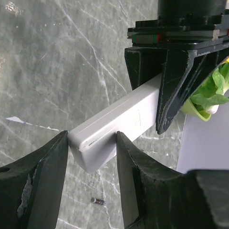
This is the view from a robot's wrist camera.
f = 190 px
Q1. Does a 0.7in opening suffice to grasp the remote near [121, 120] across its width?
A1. no

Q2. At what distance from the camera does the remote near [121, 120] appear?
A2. Depth: 0.147m.

